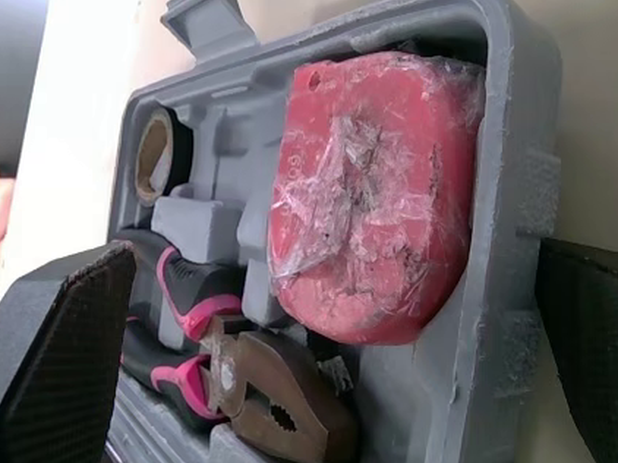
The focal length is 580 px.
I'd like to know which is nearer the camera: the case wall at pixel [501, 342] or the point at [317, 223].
The case wall at pixel [501, 342].
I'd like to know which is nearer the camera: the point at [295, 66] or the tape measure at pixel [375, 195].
The tape measure at pixel [375, 195].
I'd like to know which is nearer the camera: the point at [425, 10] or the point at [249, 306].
The point at [425, 10].
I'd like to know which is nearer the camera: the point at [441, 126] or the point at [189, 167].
The point at [441, 126].
